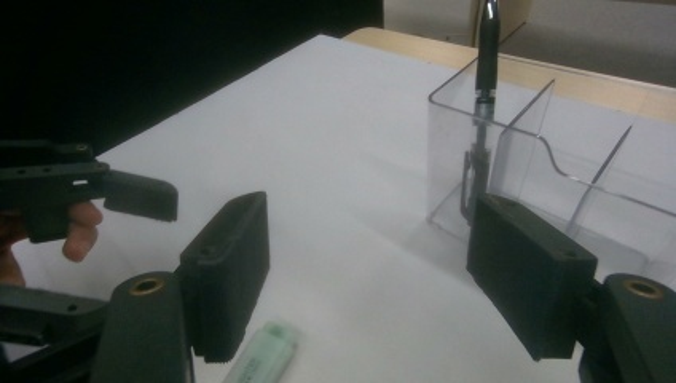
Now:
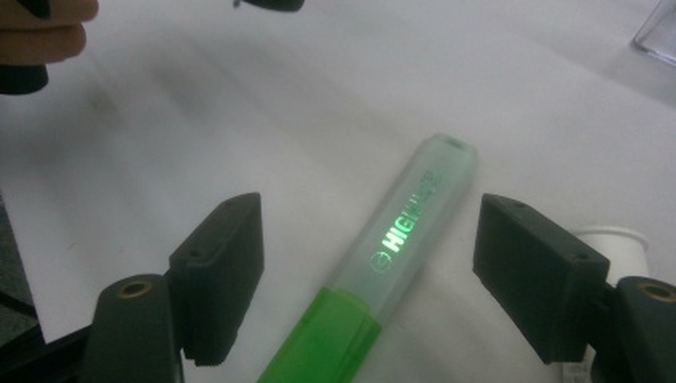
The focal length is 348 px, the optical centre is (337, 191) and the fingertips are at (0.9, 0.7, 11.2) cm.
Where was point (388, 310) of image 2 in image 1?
out of view
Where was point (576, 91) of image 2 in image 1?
[381, 264]
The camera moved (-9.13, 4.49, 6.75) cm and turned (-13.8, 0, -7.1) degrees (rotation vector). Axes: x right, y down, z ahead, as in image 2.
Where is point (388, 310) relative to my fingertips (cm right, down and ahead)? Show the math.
In image 1: out of view, so can't triangulate
Depth ≈ 11.3 cm
Right of the camera = (x − centre x) × depth ÷ focal length = (388 − 337) × 11.3 ÷ 348 = 1.7 cm
Down from the camera = (y − centre y) × depth ÷ focal length = (310 − 191) × 11.3 ÷ 348 = 3.9 cm
Offset = (right, down, depth) − fingertips = (1.7, 3.9, 11.3) − (0.9, 0.7, 11.2) = (0.8, 3.2, 0.1) cm
Between the fingers? no
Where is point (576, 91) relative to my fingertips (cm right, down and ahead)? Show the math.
In image 1: (381, 264)
Lens distortion: small
Corrected for the turn = (381, 264) rotated by (13.8, 0, 7.1) degrees = (376, 184)
Shift in x = 376 − 576 = -200 px
Pixels from centre = 376 − 337 = 39 px
Depth = (focal length × move right − pixels from centre × move ahead) ÷ shift = (348 × (-9.13) − 39 × 6.75) ÷ (-200) = (-3177.24 − 263.25) ÷ (-200) = -3440.49 ÷ (-200) = 17.2 cm
Right of the camera = (x − centre x) × depth ÷ focal length = (576 − 337) × 17.2 ÷ 348 = 11.8 cm
Down from the camera = (y − centre y) × depth ÷ focal length = (91 − 191) × 17.2 ÷ 348 = -4.9 cm
Offset = (right, down, depth) − fingertips = (11.8, -4.9, 17.2) − (0.9, 0.7, 11.2) = (10.9, -5.6, 6.0) cm
Between the fingers? no
